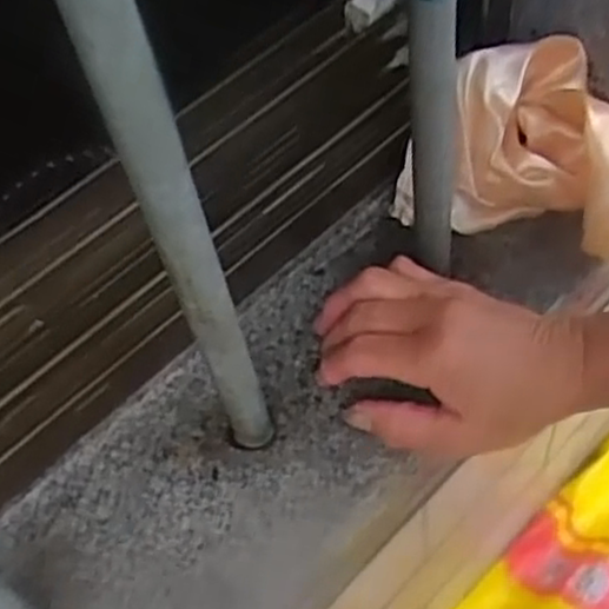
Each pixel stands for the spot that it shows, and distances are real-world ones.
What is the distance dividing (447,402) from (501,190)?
0.14m

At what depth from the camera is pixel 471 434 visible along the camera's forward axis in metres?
0.41

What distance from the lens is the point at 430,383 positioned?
0.42m

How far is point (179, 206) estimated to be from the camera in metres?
0.32

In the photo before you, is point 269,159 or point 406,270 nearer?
point 406,270

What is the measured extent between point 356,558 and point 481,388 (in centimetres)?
12.0

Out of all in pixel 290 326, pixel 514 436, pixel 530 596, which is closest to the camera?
pixel 514 436

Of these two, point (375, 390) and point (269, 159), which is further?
point (269, 159)

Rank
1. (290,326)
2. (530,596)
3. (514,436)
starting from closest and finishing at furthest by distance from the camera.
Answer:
(514,436), (290,326), (530,596)

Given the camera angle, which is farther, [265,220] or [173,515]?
[265,220]

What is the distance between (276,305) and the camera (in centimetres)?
49.0

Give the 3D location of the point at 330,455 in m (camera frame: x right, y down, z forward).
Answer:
(0.013, 0.077, 0.443)

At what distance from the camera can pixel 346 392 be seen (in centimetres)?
45.5

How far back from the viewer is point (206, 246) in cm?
33.7

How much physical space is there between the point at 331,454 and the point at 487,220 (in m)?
0.17

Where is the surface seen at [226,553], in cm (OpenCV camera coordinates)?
(-3.7, 12.0, 42.2)

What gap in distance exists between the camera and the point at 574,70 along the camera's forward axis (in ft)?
1.64

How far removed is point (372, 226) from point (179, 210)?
218 mm

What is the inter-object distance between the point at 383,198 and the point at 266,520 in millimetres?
200

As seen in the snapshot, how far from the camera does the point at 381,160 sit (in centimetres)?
50.2

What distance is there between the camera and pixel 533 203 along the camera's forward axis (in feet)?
1.62

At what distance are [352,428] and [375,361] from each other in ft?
0.14

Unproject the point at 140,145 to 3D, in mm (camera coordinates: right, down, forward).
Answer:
(-51, -50, 293)
